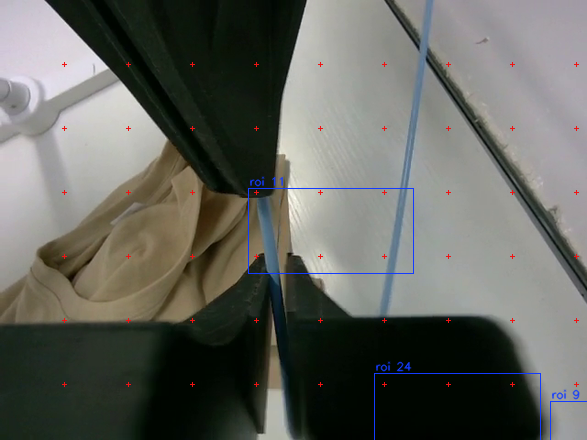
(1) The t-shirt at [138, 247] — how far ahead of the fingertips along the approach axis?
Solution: about 0.086 m
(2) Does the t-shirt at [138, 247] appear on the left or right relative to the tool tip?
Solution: left
